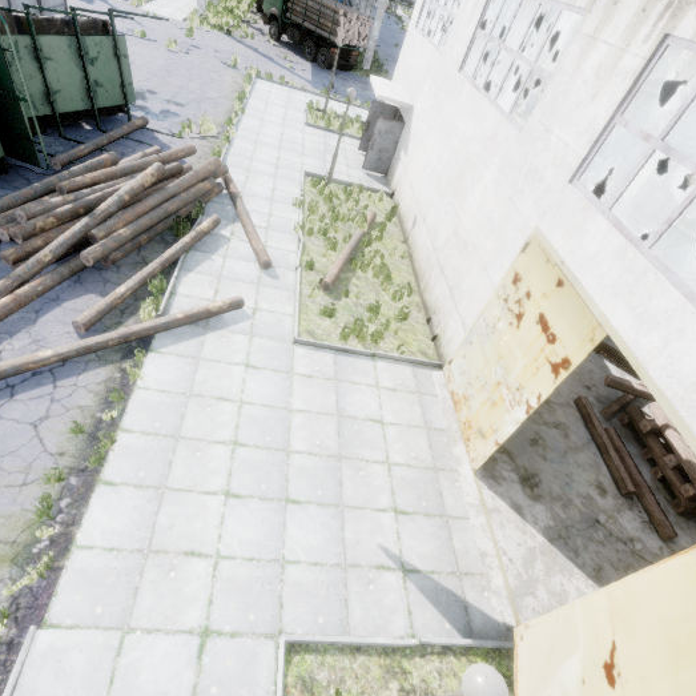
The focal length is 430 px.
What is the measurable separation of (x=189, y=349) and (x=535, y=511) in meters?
7.77

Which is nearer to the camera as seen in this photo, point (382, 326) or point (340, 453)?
point (340, 453)

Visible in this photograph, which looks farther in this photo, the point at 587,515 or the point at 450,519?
the point at 587,515

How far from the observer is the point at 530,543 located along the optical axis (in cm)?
784

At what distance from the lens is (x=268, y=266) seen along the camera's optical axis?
1179 cm

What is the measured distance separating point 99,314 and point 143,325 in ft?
3.03

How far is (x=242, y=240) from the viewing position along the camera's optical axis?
41.3ft

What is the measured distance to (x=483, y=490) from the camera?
8.40 metres

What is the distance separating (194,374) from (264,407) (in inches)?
62.3

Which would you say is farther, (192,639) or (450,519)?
(450,519)

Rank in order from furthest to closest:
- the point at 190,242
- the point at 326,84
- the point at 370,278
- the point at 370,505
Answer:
the point at 326,84
the point at 370,278
the point at 190,242
the point at 370,505

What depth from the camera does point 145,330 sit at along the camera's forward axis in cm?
864

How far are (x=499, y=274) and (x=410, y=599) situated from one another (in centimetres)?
640

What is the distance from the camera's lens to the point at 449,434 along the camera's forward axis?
30.7 ft

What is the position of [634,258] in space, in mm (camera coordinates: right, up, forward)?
(3837, 1181, 6008)

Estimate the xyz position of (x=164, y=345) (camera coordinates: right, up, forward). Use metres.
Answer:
(-3.90, 0.04, 8.83)

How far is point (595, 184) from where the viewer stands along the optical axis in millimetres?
24202

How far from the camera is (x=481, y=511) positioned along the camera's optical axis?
805 cm

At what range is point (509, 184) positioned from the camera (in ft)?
30.9

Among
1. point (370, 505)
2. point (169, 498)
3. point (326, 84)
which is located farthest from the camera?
point (326, 84)

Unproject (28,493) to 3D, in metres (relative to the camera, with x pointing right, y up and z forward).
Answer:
(-4.77, -2.17, 6.02)

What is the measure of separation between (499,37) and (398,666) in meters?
24.8

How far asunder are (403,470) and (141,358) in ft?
18.6
